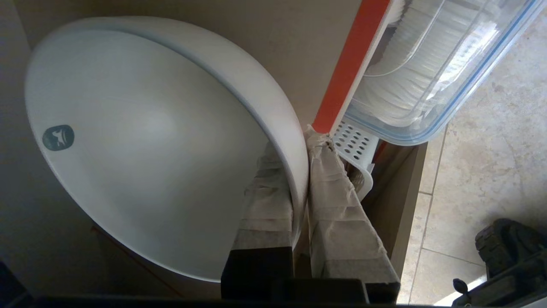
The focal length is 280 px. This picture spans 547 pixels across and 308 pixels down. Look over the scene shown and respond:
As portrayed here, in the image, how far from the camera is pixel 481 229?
644 mm

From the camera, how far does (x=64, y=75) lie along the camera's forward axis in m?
0.11

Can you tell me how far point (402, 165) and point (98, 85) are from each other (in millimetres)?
515

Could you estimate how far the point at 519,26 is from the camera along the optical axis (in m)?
0.22

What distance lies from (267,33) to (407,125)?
24.3cm

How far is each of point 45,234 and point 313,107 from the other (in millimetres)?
413

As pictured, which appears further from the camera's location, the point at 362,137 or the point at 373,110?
the point at 362,137

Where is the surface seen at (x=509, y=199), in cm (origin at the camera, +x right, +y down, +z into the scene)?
(49.8, 9.3, 57.8)

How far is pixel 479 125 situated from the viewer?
0.54 metres

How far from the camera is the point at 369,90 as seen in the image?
31.6 centimetres

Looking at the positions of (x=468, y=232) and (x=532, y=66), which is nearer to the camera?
(x=532, y=66)

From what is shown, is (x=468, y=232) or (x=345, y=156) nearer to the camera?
(x=345, y=156)

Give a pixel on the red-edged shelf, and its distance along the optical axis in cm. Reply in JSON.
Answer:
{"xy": [350, 64], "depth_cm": 11.4}

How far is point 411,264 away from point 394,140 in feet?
2.11

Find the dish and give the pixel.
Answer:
[141,140]

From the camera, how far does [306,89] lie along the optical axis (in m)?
0.13

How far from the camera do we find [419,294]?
840 millimetres

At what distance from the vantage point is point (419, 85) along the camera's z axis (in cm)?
28.8

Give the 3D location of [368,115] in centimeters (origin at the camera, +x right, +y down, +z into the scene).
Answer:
(11.1, -4.7, 32.7)
